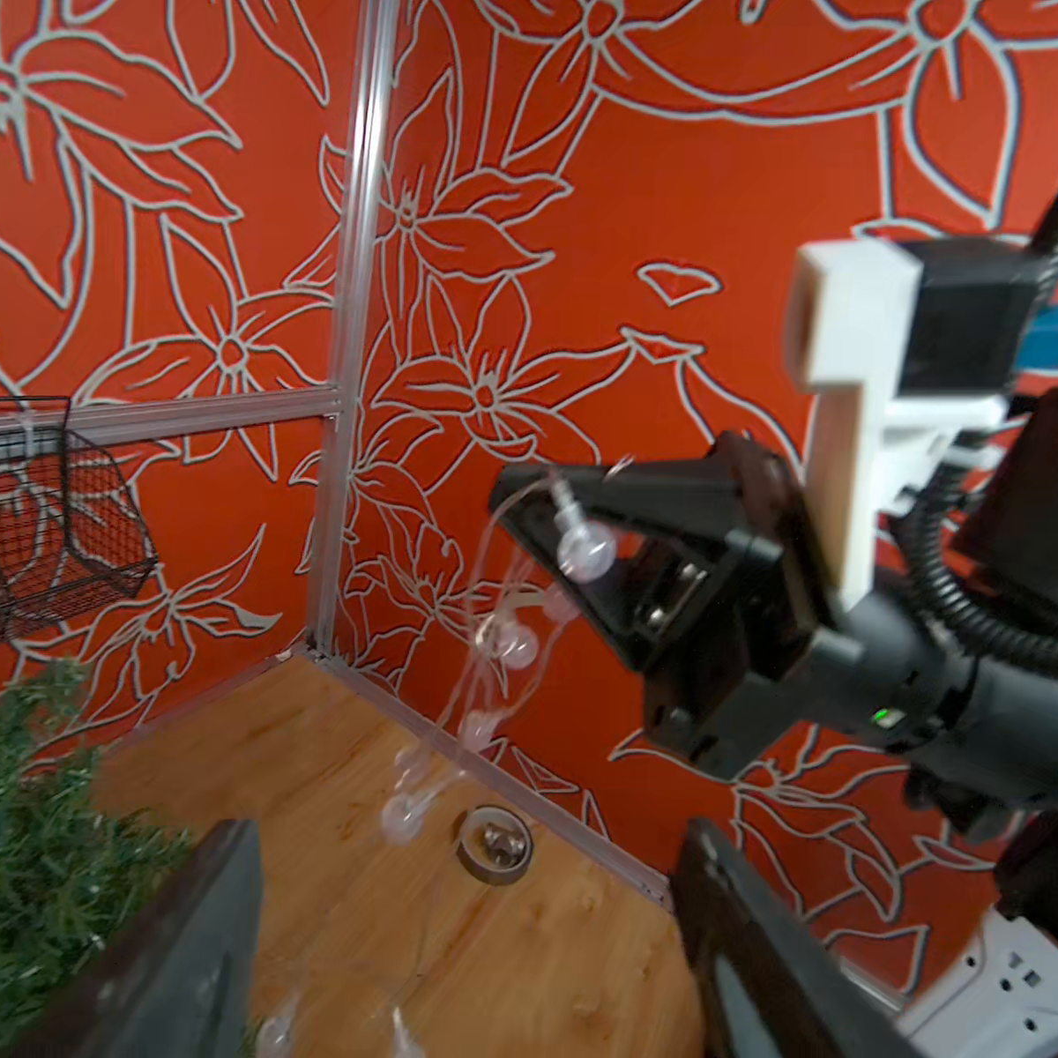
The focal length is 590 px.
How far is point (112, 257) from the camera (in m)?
0.582
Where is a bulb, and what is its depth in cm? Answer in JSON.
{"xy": [585, 545], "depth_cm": 20.0}
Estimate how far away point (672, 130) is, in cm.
58.7
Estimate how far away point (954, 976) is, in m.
0.381
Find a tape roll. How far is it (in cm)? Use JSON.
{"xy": [497, 846], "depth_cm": 69.6}
